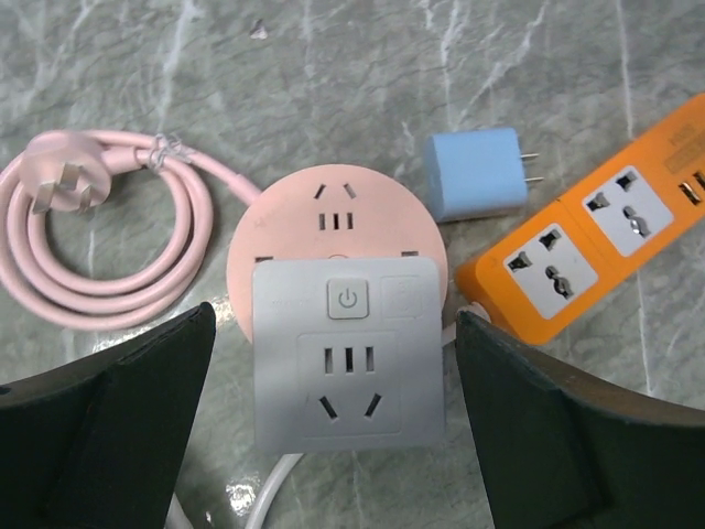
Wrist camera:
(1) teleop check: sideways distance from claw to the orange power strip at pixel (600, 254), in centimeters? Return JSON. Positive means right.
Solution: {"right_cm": 12.2}
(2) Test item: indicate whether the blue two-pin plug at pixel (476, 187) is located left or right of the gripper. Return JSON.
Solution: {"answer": "right"}
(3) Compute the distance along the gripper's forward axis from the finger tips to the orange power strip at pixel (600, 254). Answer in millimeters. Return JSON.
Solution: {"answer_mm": 52}
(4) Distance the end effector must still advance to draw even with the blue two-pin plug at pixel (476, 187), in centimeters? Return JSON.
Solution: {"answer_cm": 7.9}
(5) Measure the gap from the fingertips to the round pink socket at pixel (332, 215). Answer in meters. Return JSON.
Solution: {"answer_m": 0.064}
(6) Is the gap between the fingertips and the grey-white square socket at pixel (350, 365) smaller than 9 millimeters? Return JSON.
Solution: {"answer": false}
